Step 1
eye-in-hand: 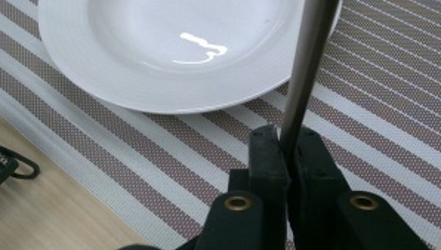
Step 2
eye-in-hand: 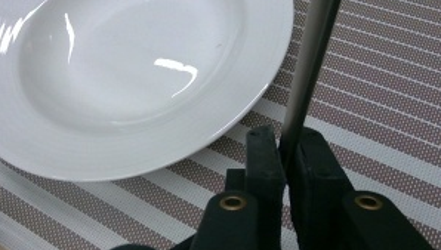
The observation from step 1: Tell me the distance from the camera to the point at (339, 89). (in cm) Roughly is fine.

Close to 22 cm.

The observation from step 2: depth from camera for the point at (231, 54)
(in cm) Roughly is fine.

It's 20 cm away.

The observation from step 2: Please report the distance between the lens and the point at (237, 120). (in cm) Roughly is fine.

Depth: 17 cm.

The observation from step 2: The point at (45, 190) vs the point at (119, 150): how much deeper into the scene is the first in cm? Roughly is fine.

3 cm farther.

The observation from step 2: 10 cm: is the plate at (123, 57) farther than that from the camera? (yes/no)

yes

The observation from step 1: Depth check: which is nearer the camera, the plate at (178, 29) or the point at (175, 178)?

The point at (175, 178), by the look of it.

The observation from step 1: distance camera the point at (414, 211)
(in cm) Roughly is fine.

Approximately 18 cm.

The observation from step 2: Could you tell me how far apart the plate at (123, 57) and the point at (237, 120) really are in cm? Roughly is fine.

approx 11 cm

